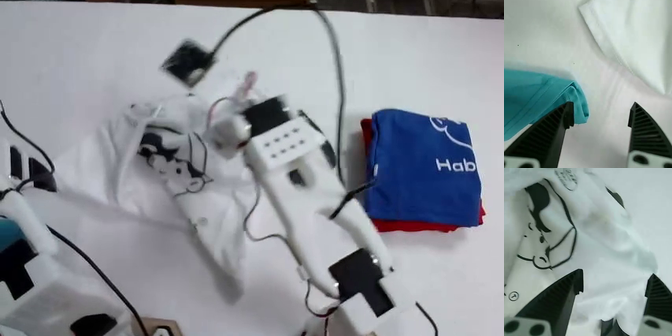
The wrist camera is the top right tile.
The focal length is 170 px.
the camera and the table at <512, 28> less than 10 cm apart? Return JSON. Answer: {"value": false}
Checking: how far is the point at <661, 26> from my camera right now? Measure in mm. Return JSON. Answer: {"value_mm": 178}
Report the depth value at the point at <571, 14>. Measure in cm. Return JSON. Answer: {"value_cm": 17.1}
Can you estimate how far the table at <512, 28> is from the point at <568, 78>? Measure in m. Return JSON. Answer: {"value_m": 0.080}
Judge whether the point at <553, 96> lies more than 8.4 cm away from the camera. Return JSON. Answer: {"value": true}
